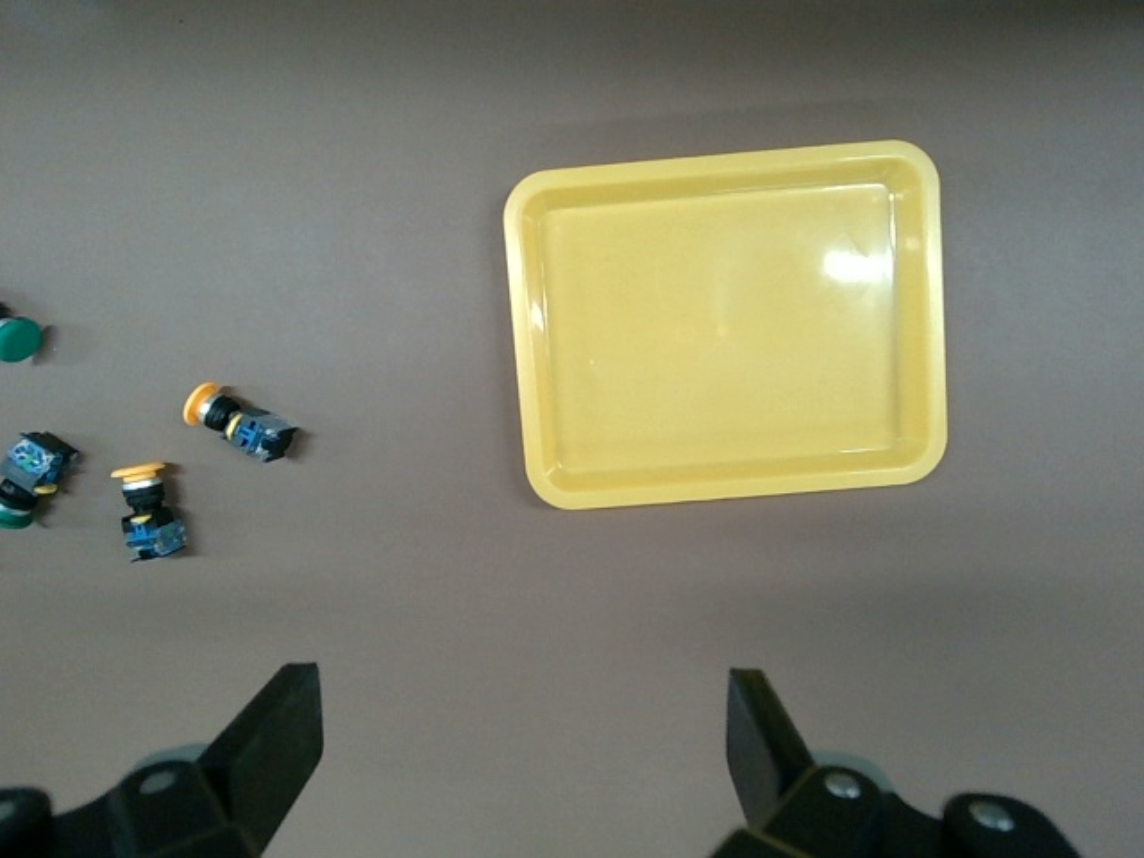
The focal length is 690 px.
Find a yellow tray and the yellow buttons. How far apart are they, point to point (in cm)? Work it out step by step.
Yellow tray: pixel (724, 322), depth ≈ 56.2 cm
Yellow buttons: pixel (147, 510), depth ≈ 56.5 cm
Difference in the image plane ≈ 49.8 cm
Depth difference = 56.5 − 56.2 = 0.3 cm
Total distance = √(difference in the image plane² + depth difference²) = √(49.8² + 0.3²) = 49.8 cm
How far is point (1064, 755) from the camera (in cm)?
58.7
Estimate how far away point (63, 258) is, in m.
0.576
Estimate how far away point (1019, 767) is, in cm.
58.9
